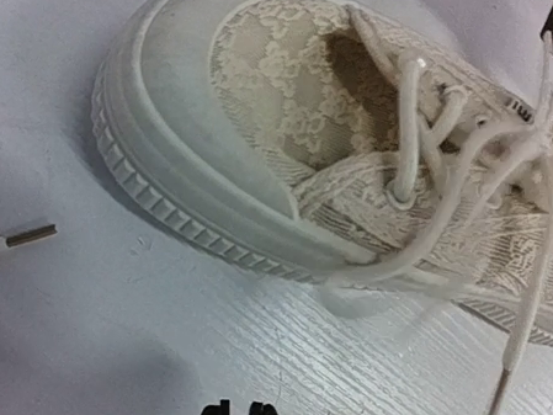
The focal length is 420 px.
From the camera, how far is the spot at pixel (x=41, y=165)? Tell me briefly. The camera is 132mm from the spot at pixel (x=41, y=165).
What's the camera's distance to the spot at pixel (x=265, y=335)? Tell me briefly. 141mm, roughly.
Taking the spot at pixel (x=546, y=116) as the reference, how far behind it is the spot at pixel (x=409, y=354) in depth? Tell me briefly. The gap is 29mm.
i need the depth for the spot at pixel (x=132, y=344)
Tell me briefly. I'd estimate 129mm.
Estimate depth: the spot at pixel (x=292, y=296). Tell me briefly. 147mm, roughly.
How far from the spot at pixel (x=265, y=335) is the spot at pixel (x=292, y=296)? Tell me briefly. It's about 17mm.
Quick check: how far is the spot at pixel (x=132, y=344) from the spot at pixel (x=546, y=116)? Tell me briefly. Roughly 163mm.
